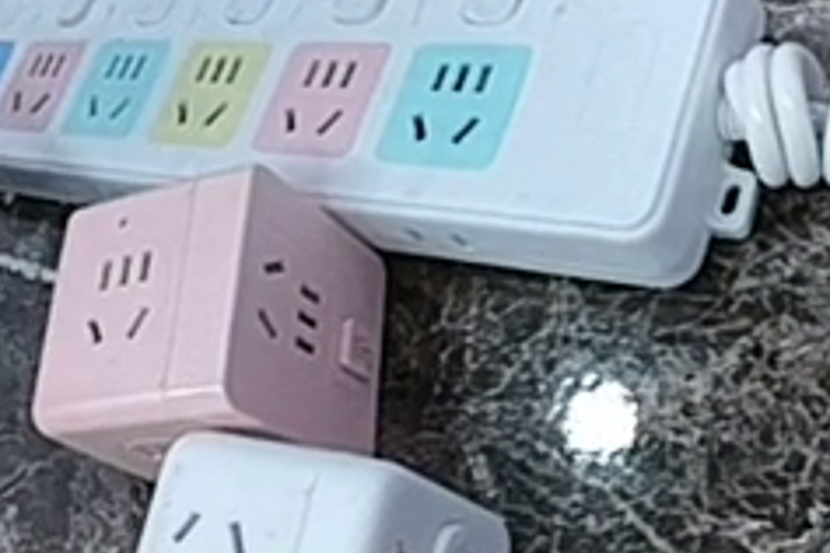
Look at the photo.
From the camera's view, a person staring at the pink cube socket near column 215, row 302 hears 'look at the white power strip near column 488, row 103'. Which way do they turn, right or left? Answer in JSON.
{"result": "right"}
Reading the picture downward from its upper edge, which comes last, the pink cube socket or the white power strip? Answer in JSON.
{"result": "the pink cube socket"}
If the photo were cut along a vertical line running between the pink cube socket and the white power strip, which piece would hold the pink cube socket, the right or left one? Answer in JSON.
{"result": "left"}
